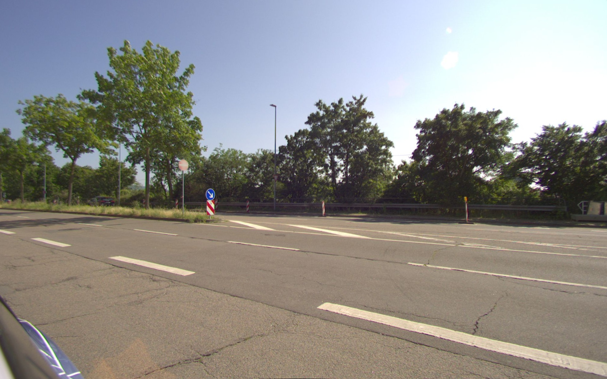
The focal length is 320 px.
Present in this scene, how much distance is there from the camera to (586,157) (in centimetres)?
1985

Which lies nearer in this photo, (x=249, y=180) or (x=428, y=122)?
(x=428, y=122)

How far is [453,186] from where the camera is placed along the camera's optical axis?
22311 millimetres

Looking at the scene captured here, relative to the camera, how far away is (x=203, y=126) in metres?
23.3

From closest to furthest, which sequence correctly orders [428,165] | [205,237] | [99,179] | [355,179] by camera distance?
[205,237]
[428,165]
[355,179]
[99,179]

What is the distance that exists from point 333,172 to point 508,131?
14.5m

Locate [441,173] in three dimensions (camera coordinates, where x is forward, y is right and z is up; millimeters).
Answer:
(22657, 10261, 1059)

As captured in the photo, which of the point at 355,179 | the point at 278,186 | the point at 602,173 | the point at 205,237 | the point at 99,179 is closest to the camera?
the point at 205,237

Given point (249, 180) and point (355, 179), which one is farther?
point (249, 180)

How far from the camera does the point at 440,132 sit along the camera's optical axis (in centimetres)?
2142

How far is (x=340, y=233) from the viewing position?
1090 centimetres

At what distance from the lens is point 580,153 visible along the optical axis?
740 inches

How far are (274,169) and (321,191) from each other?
7294 millimetres

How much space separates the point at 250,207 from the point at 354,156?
1201cm

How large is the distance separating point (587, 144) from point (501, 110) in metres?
4.90

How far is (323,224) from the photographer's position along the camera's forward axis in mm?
14709

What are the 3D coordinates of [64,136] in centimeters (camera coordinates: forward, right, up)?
(2745, -2041, 440)

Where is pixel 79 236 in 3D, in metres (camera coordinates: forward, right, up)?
(11.11, -7.71, -1.65)

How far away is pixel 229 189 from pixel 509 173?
29.1 metres

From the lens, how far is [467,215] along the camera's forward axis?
17.6m

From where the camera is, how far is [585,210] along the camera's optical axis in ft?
61.2

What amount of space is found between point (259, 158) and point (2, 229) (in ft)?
74.5

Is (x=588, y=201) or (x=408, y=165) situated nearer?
(x=588, y=201)
